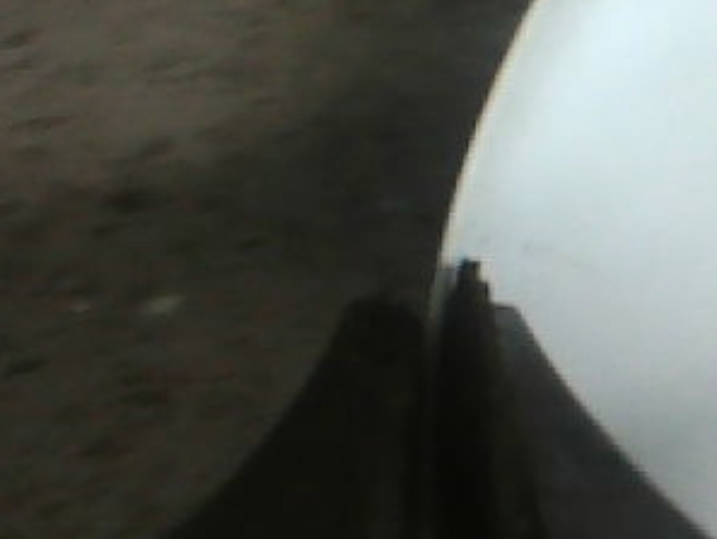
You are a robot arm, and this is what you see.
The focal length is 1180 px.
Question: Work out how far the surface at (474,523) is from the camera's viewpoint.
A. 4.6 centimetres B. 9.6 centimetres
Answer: B. 9.6 centimetres

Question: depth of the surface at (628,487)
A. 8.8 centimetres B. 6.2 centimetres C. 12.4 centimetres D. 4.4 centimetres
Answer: A. 8.8 centimetres

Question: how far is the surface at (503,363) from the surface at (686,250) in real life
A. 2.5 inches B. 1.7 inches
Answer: A. 2.5 inches

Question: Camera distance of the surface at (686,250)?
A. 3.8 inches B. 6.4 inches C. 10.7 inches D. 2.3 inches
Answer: B. 6.4 inches

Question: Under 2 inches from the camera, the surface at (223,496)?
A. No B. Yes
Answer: A. No

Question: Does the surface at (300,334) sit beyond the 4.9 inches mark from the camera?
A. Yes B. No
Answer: A. Yes

